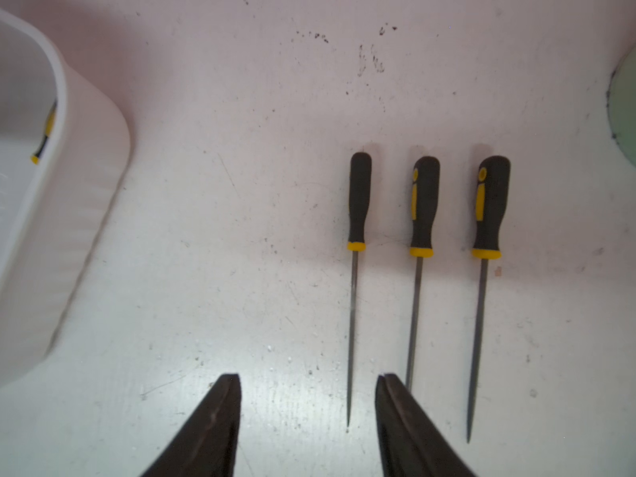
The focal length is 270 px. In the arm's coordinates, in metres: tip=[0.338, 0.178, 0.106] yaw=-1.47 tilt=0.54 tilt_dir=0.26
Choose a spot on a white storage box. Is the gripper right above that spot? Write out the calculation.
White storage box: pixel (25, 212)
Spot straight below the gripper: (328, 323)
Gap right in the picture ≈ -0.169 m
Gap up in the picture ≈ 0.066 m
Picture right, in the arm's axes = (cos(yaw), sin(yaw)) = (cos(-1.47), sin(-1.47)) = (0.101, -0.995)
Picture up, in the arm's axes = (-sin(yaw), cos(yaw)) = (0.995, 0.101)
Move = gap right × picture right + gap up × picture up = -0.169 × (0.101, -0.995) + 0.066 × (0.995, 0.101) = (0.049, 0.175) m
Goal = tip + move = (0.338, 0.178) + (0.049, 0.175) = (0.387, 0.353) m
Length of the move = √(0.049² + 0.175²) = 0.182 m
Lined up (within 0.02 m)? 0.182 ≥ 0.02, so no
